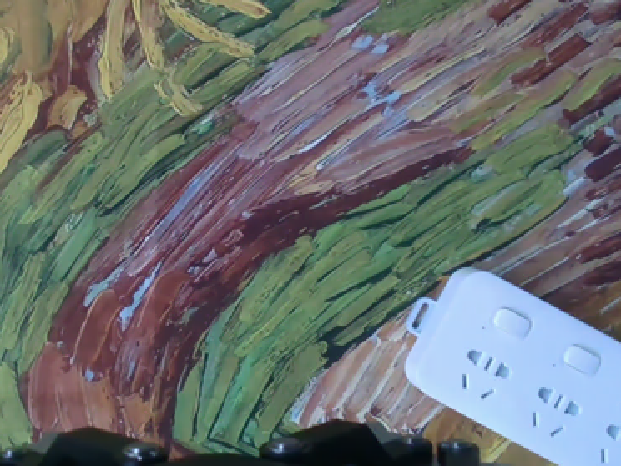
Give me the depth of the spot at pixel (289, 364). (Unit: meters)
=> Approximately 0.423m.
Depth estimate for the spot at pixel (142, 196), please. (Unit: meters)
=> Approximately 0.412m.
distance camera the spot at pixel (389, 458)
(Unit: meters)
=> Approximately 0.157m.
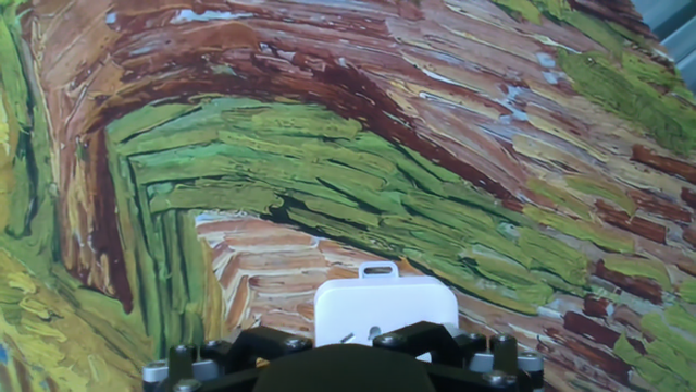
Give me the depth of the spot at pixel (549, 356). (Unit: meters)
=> Approximately 0.279m.
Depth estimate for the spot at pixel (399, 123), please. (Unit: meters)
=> Approximately 0.271m.
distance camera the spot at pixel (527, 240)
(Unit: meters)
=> Approximately 0.278m.
